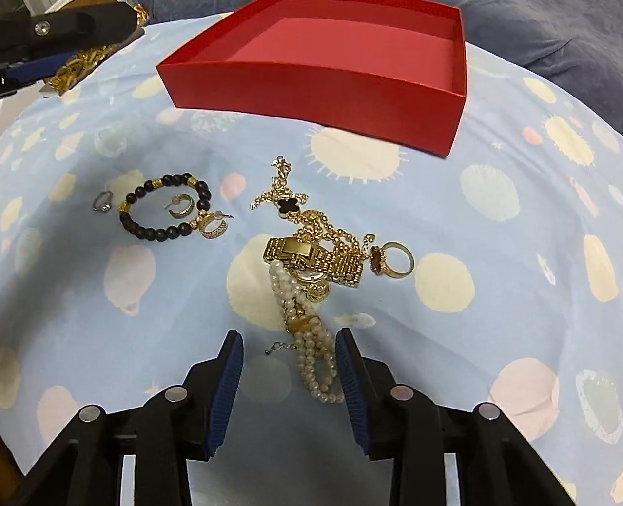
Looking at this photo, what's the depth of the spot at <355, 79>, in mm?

about 158 millimetres

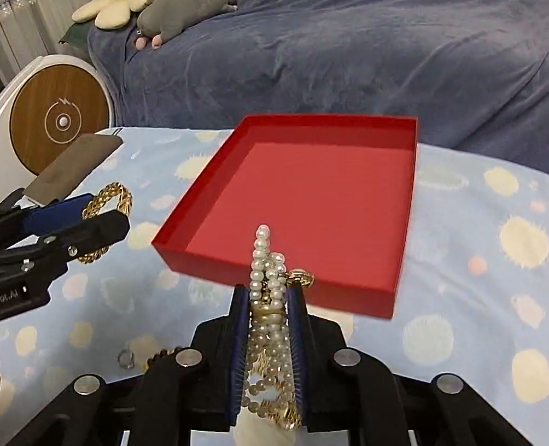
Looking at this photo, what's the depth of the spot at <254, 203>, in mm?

about 406 millimetres

